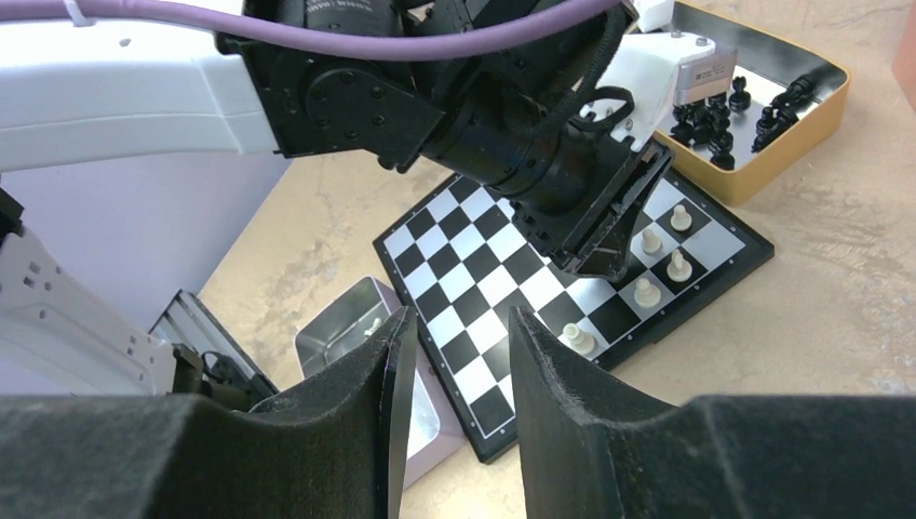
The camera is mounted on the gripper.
- How far do I need to slide sideways to line up with the chessboard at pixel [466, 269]?
- right: 0.1 cm
